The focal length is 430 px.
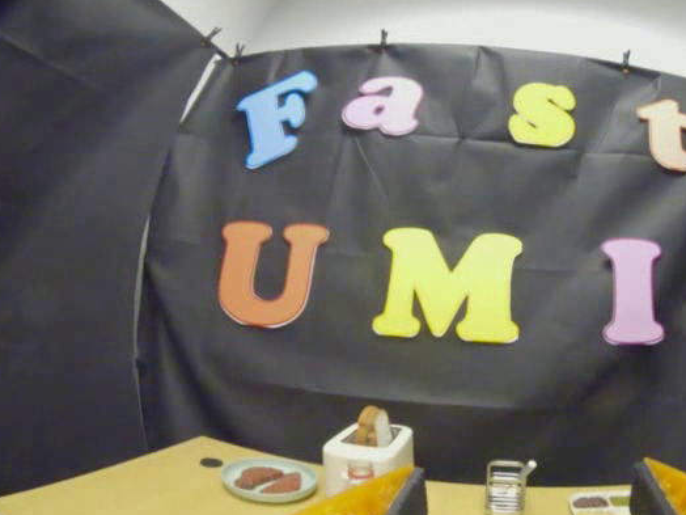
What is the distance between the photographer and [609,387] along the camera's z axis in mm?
796

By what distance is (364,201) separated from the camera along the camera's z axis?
1.174 metres

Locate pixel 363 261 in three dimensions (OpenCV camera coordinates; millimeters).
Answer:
(52, 12, 1110)

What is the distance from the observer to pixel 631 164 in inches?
38.10

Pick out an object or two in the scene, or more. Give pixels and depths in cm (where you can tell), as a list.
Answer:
- white toaster [367, 452]: 62.4 cm
- small plate [270, 480]: 76.8 cm
- small ribbed glass cup [504, 488]

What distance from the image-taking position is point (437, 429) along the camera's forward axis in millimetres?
892

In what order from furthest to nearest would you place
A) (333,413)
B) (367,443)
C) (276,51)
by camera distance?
(276,51), (333,413), (367,443)

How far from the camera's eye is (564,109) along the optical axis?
1.099 metres

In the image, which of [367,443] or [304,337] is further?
[304,337]

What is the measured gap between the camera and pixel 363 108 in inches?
51.52

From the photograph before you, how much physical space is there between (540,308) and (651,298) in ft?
0.933

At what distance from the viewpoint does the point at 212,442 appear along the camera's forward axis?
0.996 metres

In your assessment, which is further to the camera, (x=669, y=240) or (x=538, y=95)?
(x=538, y=95)

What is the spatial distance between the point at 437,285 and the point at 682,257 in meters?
0.636

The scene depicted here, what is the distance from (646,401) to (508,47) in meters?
1.409

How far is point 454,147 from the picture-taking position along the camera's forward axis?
1149 millimetres

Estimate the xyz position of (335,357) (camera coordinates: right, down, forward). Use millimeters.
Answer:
(-27, 274, 1042)

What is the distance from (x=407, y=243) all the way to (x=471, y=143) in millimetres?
379
